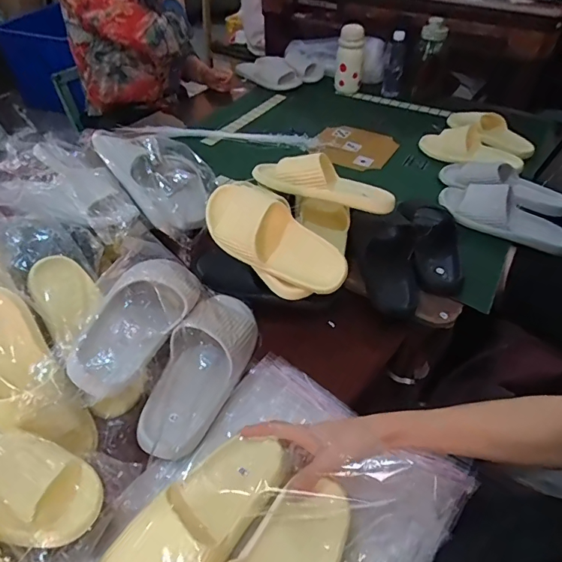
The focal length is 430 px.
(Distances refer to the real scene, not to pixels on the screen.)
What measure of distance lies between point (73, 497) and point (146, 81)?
1.24 meters

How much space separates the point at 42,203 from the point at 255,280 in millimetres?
355

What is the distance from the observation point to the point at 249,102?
151.3cm

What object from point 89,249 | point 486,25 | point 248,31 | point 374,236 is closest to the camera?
point 89,249

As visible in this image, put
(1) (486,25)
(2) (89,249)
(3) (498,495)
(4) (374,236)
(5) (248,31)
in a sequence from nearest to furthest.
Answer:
(3) (498,495) → (2) (89,249) → (4) (374,236) → (1) (486,25) → (5) (248,31)

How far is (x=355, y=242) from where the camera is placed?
77.9 cm

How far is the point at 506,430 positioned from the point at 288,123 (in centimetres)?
122.4

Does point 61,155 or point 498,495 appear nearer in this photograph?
point 498,495

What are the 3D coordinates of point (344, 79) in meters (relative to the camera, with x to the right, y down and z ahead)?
(0.210, -0.668, 1.422)

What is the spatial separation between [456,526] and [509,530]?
4.8 cm

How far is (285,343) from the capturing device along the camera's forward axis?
72.7cm

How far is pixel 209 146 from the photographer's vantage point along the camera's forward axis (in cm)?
117.9

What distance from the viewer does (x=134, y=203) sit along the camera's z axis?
30.64 inches

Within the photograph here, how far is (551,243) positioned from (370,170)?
449 mm

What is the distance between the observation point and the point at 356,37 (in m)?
1.32

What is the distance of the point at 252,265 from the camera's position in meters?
0.67

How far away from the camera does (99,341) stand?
0.52m

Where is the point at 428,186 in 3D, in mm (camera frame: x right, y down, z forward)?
(359, -229, 1043)

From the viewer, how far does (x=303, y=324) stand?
2.388ft

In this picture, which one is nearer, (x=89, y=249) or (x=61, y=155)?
(x=89, y=249)

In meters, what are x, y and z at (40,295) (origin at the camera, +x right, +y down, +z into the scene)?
(-0.343, 0.021, 0.612)

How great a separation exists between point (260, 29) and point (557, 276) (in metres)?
1.67
